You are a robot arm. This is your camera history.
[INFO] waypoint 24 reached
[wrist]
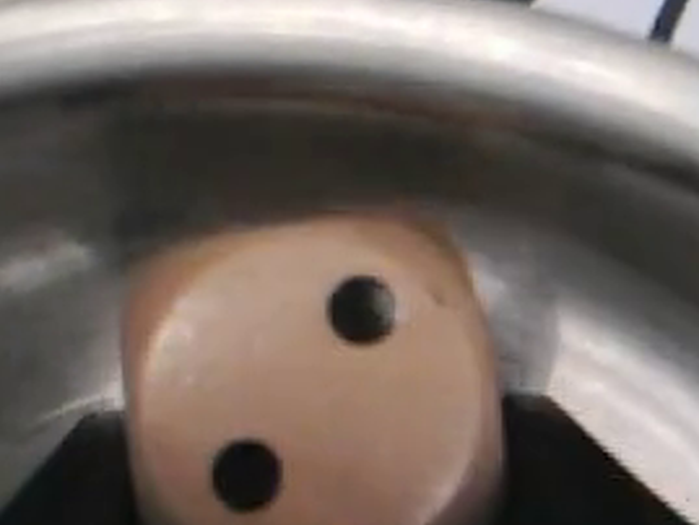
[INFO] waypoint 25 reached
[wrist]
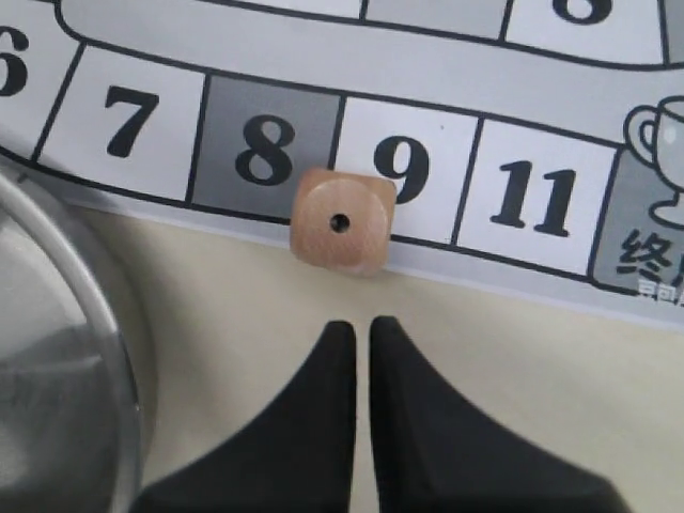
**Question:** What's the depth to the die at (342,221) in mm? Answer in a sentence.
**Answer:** The z-distance from the camera to the die at (342,221) is 153 millimeters.

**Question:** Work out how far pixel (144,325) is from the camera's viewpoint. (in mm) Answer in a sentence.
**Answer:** The distance between the lens and pixel (144,325) is 183 millimeters.

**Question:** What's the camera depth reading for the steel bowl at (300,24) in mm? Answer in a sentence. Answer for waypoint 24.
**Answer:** The steel bowl at (300,24) is at a depth of 102 millimeters.

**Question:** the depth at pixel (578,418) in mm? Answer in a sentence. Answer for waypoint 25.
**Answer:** Relative to the camera, pixel (578,418) sits at a depth of 185 millimeters.

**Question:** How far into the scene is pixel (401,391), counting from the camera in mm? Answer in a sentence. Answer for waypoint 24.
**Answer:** Relative to the camera, pixel (401,391) sits at a depth of 108 millimeters.

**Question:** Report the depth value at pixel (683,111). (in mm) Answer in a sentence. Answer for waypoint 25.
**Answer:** Looking through the camera, pixel (683,111) is about 175 millimeters away.

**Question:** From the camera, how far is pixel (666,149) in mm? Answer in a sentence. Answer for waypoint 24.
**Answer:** The depth of pixel (666,149) is 101 millimeters.

